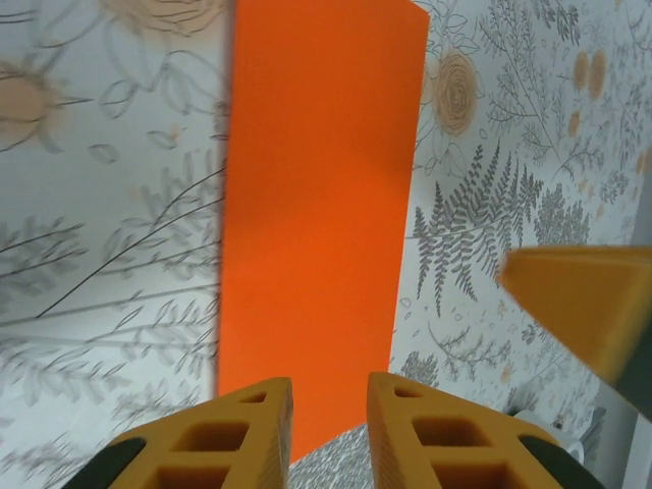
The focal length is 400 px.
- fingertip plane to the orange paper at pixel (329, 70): 9.0 cm
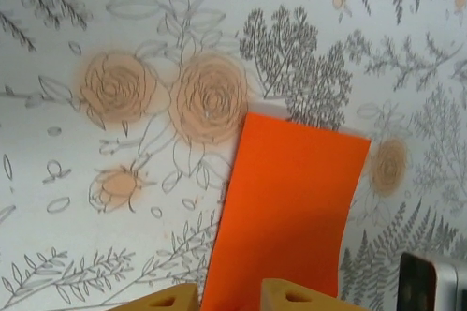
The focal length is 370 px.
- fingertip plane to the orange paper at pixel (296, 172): 10.3 cm
